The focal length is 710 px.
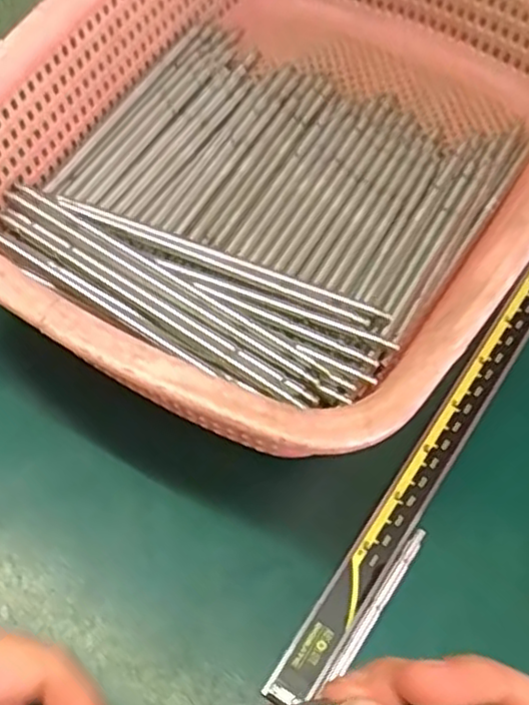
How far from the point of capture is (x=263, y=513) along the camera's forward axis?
0.297 m

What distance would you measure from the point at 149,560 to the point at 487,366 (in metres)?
0.169

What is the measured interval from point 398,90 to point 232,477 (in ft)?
0.740

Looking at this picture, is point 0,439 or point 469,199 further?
point 469,199

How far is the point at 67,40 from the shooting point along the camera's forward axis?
13.38 inches

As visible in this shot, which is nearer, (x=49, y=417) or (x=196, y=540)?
(x=196, y=540)

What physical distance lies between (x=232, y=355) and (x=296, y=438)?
0.229 ft

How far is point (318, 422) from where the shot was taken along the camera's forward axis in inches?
9.09

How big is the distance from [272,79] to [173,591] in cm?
26.9

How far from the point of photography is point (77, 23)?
1.124 feet

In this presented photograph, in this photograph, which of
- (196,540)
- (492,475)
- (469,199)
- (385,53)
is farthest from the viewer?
(385,53)

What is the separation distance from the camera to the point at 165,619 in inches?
10.27

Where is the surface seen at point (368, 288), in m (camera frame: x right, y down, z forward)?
(0.043, -0.024, 0.328)

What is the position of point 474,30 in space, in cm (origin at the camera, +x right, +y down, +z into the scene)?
(10.1, -15.4, 42.1)

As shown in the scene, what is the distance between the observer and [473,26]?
420 millimetres

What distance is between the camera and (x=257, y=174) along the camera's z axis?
367mm

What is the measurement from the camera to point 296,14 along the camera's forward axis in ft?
1.444

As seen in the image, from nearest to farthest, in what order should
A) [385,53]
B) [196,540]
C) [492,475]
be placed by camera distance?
[196,540] → [492,475] → [385,53]

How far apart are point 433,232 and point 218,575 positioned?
0.180m

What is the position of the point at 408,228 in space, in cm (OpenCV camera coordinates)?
(6.1, -5.1, 34.8)

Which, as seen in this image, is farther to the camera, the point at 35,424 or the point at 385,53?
the point at 385,53

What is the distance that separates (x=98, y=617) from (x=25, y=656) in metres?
0.080

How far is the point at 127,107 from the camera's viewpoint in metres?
0.380
